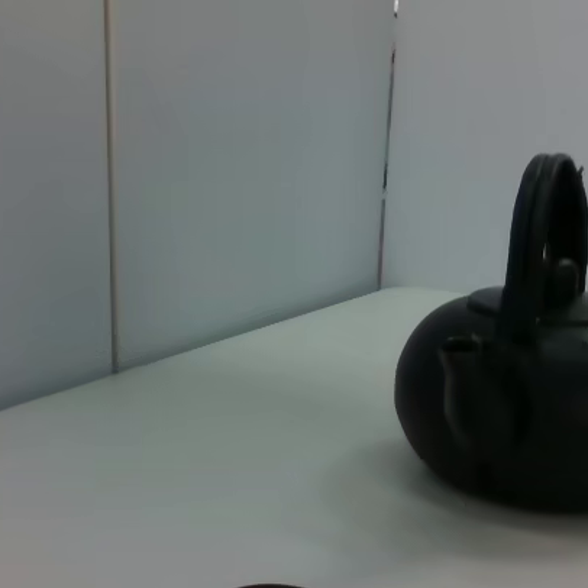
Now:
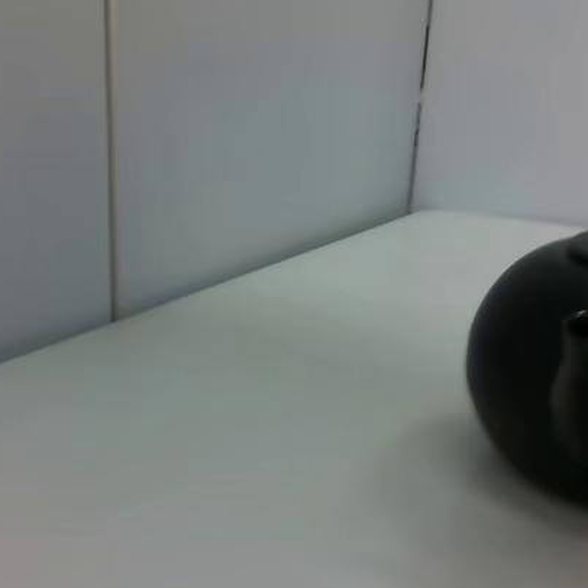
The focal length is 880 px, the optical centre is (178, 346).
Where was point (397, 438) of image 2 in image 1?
[344, 457]
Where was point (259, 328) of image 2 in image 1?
[239, 378]
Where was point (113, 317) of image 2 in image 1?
[114, 370]
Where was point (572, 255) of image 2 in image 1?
[470, 306]
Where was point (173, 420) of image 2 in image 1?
[162, 445]
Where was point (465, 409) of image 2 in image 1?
[403, 437]
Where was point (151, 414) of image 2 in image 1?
[144, 441]
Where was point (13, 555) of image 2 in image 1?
[34, 535]
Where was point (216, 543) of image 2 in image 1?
[193, 527]
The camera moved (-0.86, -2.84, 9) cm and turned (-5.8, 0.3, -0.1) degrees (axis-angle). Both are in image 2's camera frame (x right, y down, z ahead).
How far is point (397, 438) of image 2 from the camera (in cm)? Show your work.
Same point in image 1: (344, 457)
Lens distortion: small
Without the rotation = (344, 457) rotated by (5.8, -0.3, 0.1) degrees = (338, 368)
Disparity in y = 368 - 438 = -70 px
Pixels from centre = 368 - 346 = 22 px
Depth = (focal length · move down - pixels from centre · move ahead) / disparity = (880 · (-2.84) - 22 · 9) / (-70) = (-2499.2 - 198) / (-70) = -2697.2 / (-70) = 38.5 cm
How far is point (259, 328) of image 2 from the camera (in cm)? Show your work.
Same point in image 1: (239, 378)
Lens distortion: small
Without the rotation = (239, 378) rotated by (5.8, -0.3, 0.1) degrees = (234, 289)
Disparity in y = 289 - 328 = -39 px
Pixels from centre = 289 - 346 = -57 px
Depth = (focal length · move down - pixels from centre · move ahead) / disparity = (880 · (-2.84) - (-57) · 9) / (-39) = (-2499.2 - (-513)) / (-39) = -1986.2 / (-39) = 50.9 cm
